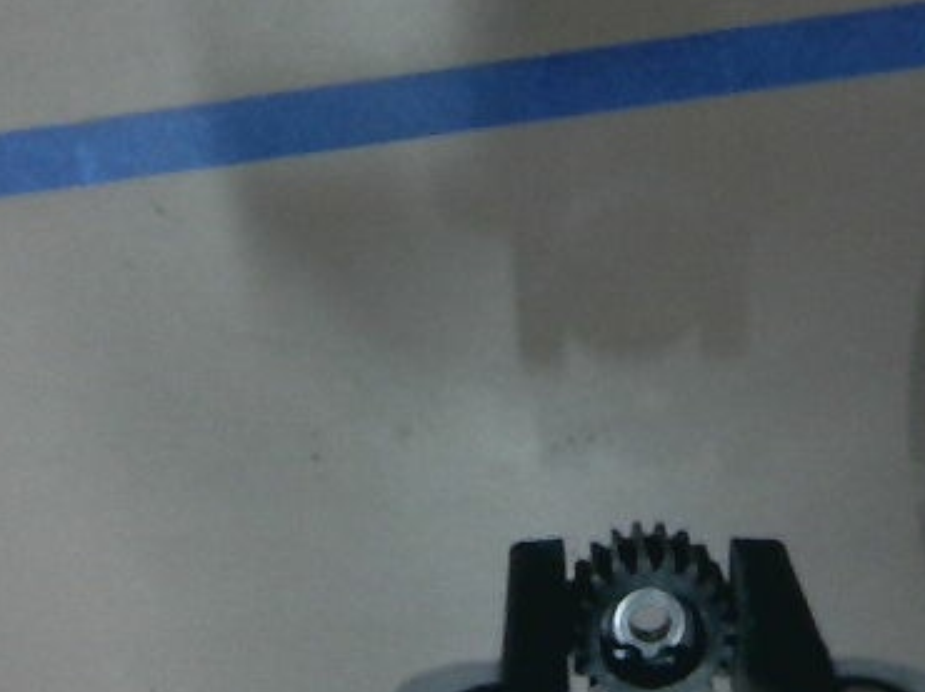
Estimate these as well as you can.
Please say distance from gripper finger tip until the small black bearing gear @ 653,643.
7 mm
